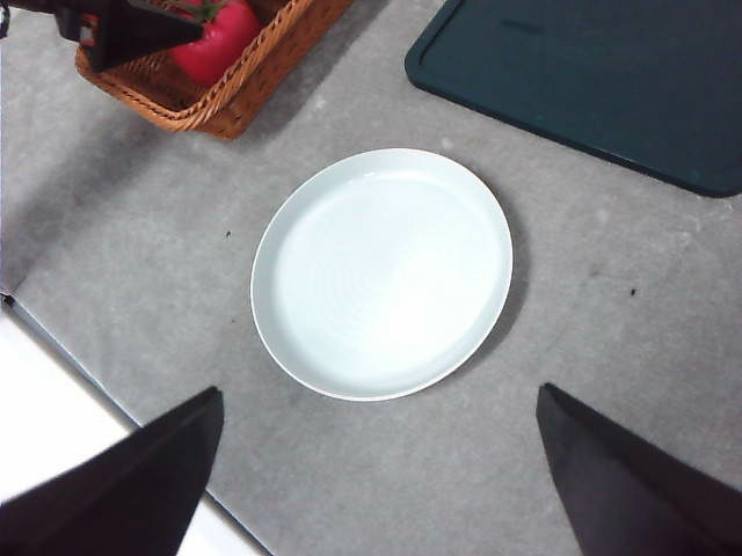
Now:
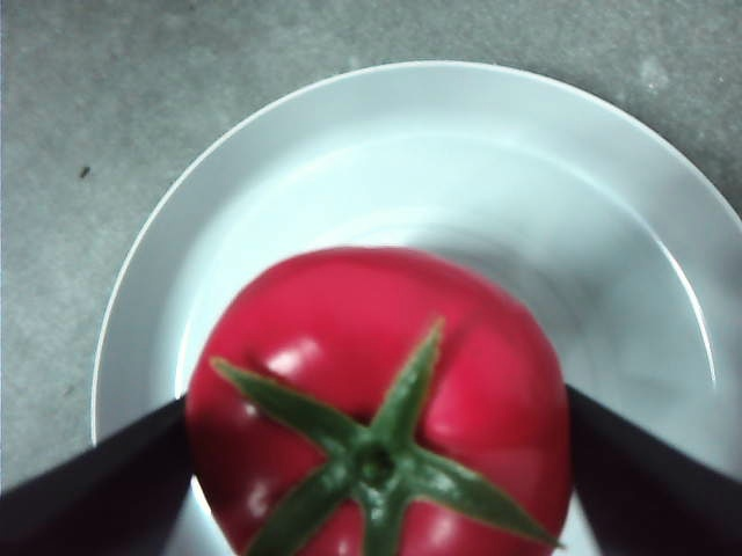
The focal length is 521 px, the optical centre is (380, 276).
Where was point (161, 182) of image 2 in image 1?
[263, 228]
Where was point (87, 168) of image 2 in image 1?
[229, 231]
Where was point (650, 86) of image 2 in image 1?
[447, 147]
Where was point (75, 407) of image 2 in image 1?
[236, 327]
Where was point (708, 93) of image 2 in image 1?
[467, 144]
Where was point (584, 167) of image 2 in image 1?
[427, 176]
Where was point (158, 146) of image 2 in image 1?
[260, 215]
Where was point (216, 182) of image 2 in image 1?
[289, 215]
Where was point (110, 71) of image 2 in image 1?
[235, 192]
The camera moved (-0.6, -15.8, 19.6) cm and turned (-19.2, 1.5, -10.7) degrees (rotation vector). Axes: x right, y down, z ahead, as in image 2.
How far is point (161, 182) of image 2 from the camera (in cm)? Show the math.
Same point in image 1: (263, 228)
Lens distortion: small
With the camera's turn undone = (263, 228) rotated by (19.2, -1.5, 10.7) degrees = (266, 13)
Parallax in y = 13 − 182 = -169 px
Pixels from centre = 13 − 276 = -263 px
Depth = (focal length × move down − pixels from centre × move ahead) ÷ parallax = (521 × (-15.8) − (-263) × 19.6) ÷ (-169) = (-8231.8 − (-5154.8)) ÷ (-169) = -3077 ÷ (-169) = 18.2 cm
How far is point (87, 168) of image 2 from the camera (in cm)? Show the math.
Same point in image 1: (229, 231)
Lens distortion: small
With the camera's turn undone = (229, 231) rotated by (19.2, -1.5, 10.7) degrees = (228, 9)
Parallax in y = 9 − 168 = -159 px
Pixels from centre = 9 − 276 = -267 px
Depth = (focal length × move down − pixels from centre × move ahead) ÷ parallax = (521 × (-15.8) − (-267) × 19.6) ÷ (-159) = (-8231.8 − (-5233.2)) ÷ (-159) = -2998.6 ÷ (-159) = 18.9 cm
